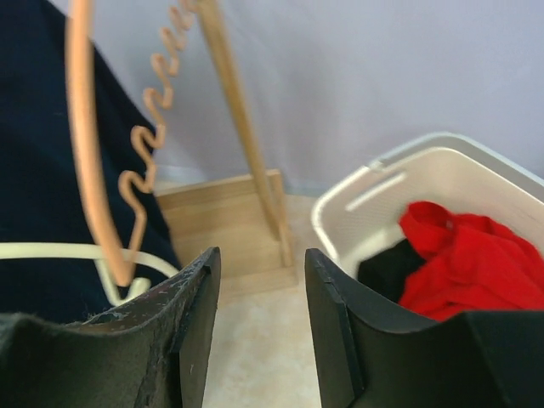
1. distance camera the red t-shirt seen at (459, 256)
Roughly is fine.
40 centimeters
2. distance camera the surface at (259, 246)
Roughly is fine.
63 centimeters
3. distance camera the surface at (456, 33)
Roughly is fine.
41 centimeters
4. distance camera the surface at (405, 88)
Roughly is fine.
49 centimeters
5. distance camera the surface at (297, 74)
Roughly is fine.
52 centimeters
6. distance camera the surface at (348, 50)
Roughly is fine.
47 centimeters
